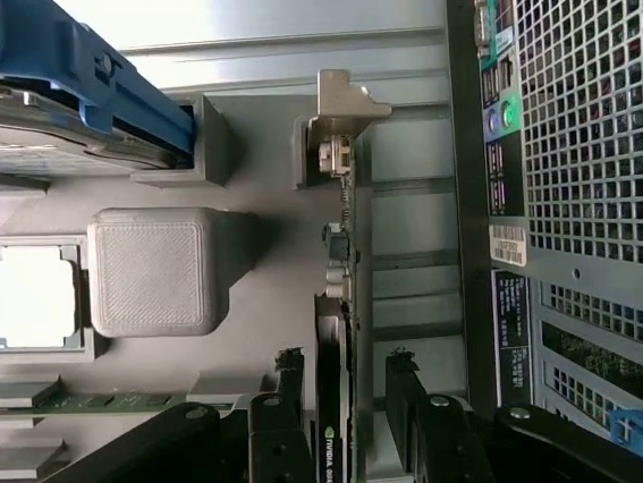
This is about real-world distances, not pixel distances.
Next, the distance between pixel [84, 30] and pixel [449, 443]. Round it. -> About 12 cm.
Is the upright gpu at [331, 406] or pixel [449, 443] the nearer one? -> Pixel [449, 443].
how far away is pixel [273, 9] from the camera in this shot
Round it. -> About 23 cm.
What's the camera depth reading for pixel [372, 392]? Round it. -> About 25 cm.
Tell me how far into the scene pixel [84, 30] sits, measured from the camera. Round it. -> About 10 cm.
